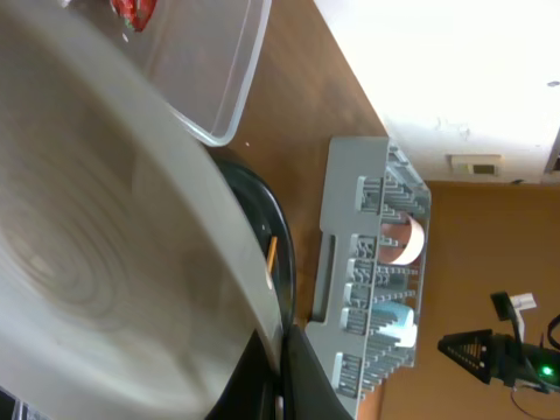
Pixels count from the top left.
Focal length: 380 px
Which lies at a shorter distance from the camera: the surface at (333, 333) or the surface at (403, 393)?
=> the surface at (333, 333)
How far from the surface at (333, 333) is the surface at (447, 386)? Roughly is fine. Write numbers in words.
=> twenty-seven inches
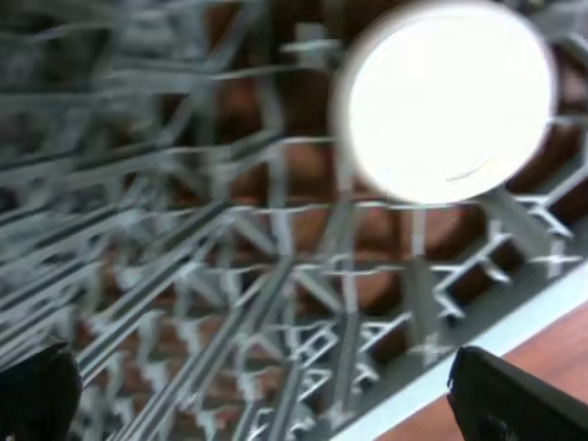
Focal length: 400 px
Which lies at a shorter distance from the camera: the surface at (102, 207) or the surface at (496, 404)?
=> the surface at (496, 404)
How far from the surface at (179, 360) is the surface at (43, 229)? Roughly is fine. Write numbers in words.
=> five inches
